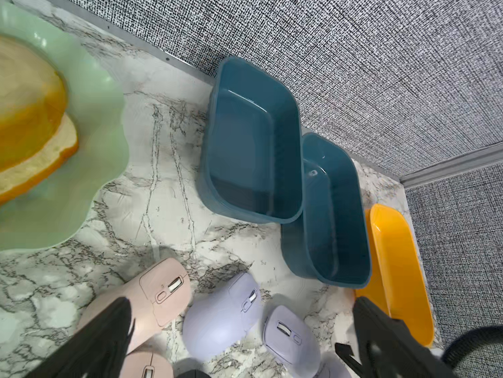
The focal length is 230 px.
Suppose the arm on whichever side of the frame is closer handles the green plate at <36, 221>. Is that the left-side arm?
yes
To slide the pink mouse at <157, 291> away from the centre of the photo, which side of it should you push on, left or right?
right
